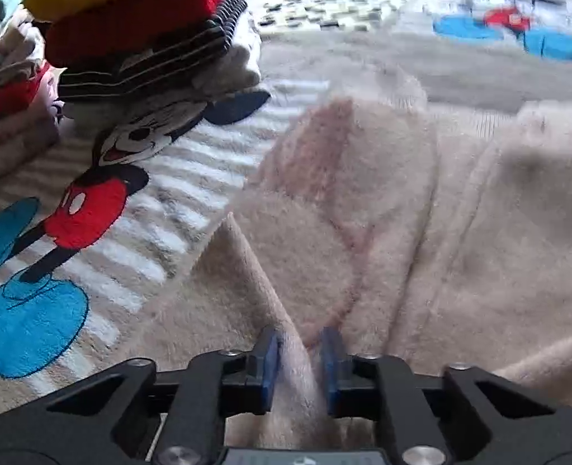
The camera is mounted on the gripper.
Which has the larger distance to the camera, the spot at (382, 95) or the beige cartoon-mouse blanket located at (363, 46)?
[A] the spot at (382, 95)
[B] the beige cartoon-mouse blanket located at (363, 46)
B
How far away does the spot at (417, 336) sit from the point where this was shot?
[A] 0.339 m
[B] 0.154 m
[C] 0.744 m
B
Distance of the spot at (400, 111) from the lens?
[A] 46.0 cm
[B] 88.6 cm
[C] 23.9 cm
C
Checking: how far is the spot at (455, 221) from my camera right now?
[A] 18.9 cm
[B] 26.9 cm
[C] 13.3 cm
A
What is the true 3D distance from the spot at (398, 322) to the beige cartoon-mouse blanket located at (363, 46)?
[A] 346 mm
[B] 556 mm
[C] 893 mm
A
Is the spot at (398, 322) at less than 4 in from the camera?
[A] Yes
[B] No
B
